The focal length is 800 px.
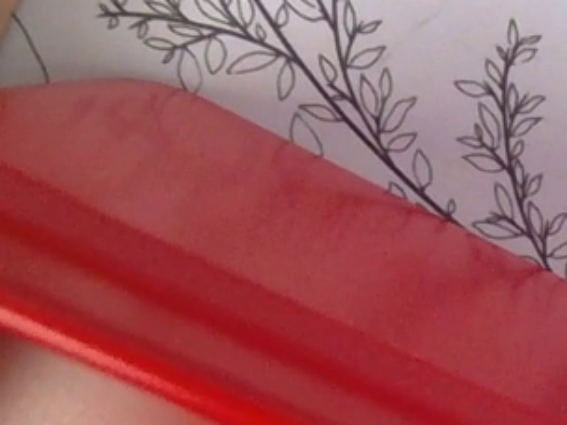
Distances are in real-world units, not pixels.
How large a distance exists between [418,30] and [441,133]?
0.040 feet

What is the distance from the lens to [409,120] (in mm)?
94

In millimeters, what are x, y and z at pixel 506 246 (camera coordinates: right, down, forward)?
(27, 4, 95)

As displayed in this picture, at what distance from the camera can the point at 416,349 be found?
0.063 metres

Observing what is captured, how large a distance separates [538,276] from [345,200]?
25mm

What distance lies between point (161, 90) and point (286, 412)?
52mm

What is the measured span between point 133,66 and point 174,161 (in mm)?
26

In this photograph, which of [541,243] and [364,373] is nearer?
[364,373]

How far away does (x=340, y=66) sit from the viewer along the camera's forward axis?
94mm

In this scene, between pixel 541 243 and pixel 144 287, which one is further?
pixel 541 243

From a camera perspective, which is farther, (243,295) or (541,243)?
(541,243)

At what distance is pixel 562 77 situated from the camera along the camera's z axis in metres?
0.090

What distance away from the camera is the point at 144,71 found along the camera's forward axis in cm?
9.8

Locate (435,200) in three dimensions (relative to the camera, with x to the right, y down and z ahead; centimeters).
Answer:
(1.8, -0.1, 9.5)

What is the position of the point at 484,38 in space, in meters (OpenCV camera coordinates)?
(0.023, -0.020, 0.091)

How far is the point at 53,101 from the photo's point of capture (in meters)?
0.079

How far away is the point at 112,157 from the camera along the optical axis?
0.072 m

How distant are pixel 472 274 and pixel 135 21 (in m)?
0.048

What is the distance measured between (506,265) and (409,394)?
0.039 meters

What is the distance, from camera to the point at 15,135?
0.227 feet

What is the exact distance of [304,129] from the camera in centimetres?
9.6
